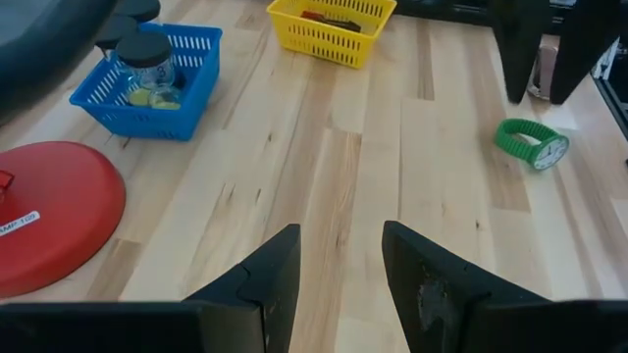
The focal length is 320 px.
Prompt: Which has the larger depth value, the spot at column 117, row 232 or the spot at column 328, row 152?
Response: spot at column 328, row 152

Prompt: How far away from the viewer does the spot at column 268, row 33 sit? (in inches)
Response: 19.2

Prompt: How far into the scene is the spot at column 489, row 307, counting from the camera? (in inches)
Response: 2.1

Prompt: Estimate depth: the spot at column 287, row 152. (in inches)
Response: 13.7

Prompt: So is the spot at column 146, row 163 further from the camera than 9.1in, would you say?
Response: yes

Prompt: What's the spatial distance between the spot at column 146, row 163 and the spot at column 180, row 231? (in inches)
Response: 3.7

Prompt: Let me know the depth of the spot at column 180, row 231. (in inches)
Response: 11.4

